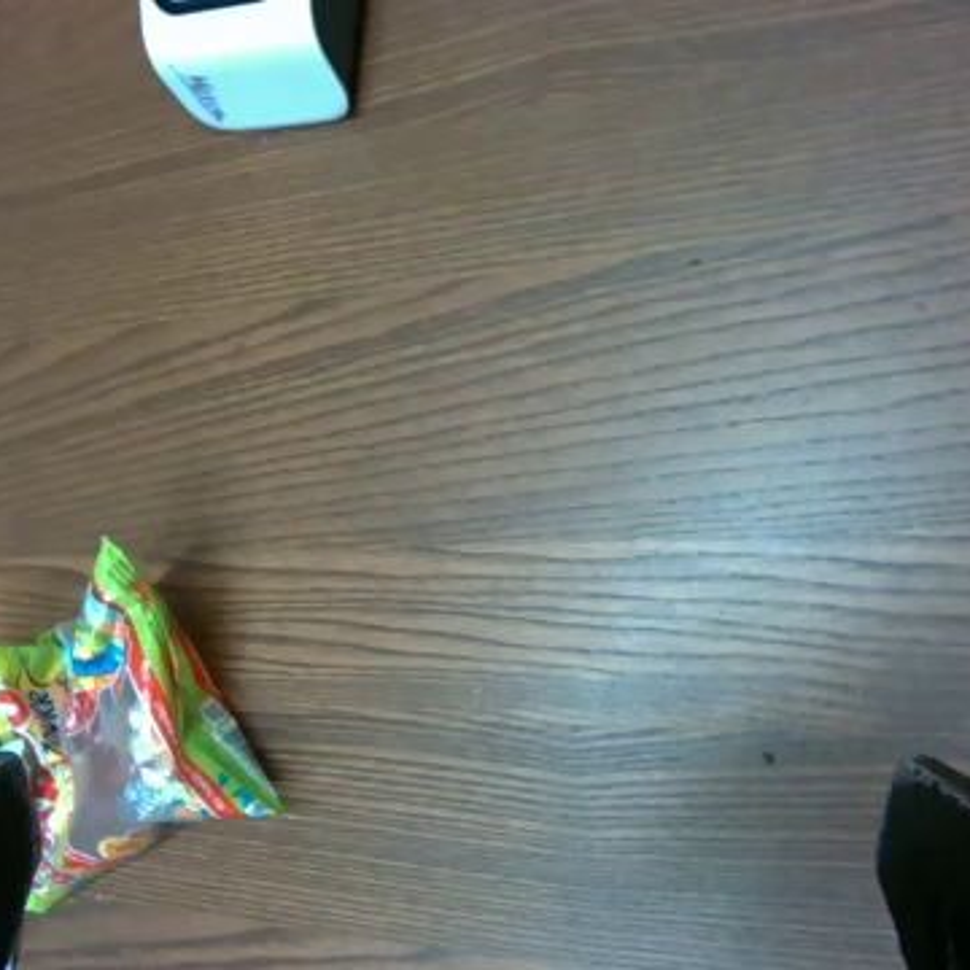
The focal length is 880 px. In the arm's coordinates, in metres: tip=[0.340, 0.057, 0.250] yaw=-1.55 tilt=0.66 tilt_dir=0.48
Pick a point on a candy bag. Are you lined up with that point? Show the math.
Candy bag: pixel (103, 696)
Spot straight below the gripper: (672, 669)
Error right in the picture ≈ -0.234 m
Error up in the picture ≈ -0.015 m
Picture right, in the arm's axes = (cos(yaw), sin(yaw)) = (cos(-1.55), sin(-1.55)) = (0.021, -1.000)
Picture up, in the arm's axes = (-sin(yaw), cos(yaw)) = (1.000, 0.021)
Move = error right · picture right + error up · picture up = -0.234 · (0.021, -1.000) + (-0.015) · (1.000, 0.021) = (-0.020, 0.234) m
Target = tip + move = (0.340, 0.057) + (-0.020, 0.234) = (0.320, 0.291) m
Length of the move = √((-0.020)² + 0.234²) = 0.235 m
Lined up (within 0.02 m)? 0.235 ≥ 0.02, so no
